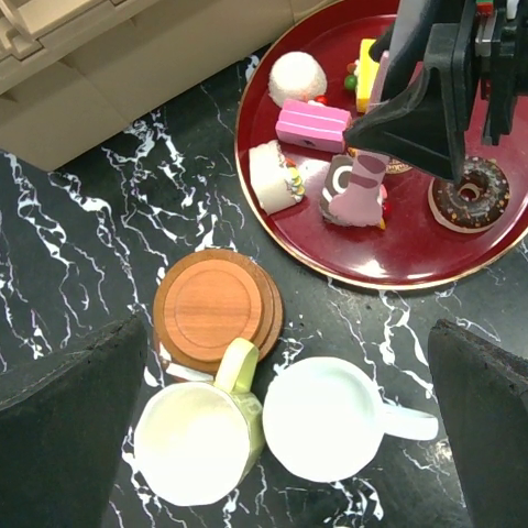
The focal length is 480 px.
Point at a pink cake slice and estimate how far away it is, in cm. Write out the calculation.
Position in the image: (312, 125)
Endpoints: (308, 146), (317, 104)
Span in pixels = sqrt((317 - 308)**2 + (146 - 104)**2) = 43 px
Actual span ~ 4.0 cm
Depth = focal length * actual span / span in pixels = 480 * 4.0 / 43 = 44.7 cm
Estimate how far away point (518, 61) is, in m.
0.219
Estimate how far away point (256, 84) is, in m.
0.474
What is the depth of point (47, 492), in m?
0.090
